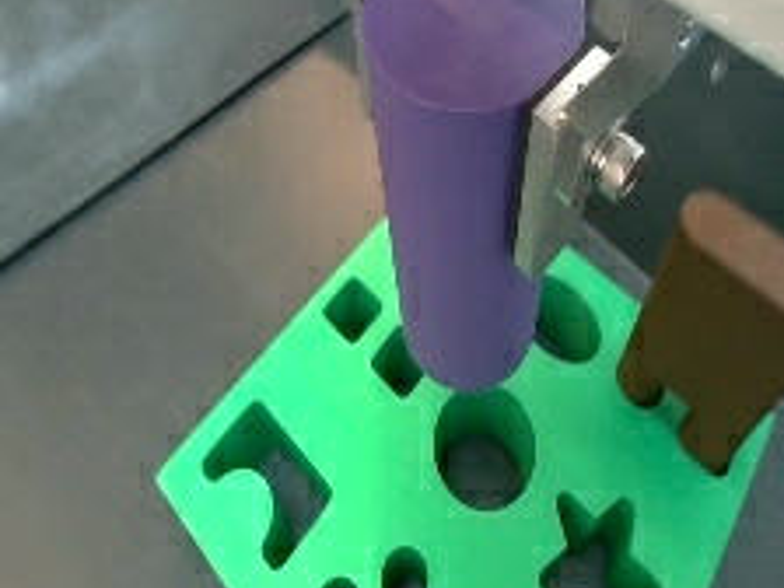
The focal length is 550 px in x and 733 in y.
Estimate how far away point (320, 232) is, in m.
0.404
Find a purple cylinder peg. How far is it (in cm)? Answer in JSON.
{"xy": [463, 26], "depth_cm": 11.7}
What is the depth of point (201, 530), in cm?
26.1
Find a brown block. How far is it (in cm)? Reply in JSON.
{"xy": [733, 316], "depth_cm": 21.7}
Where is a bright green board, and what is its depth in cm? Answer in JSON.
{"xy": [614, 470], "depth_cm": 27.4}
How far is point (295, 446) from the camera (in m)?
0.284
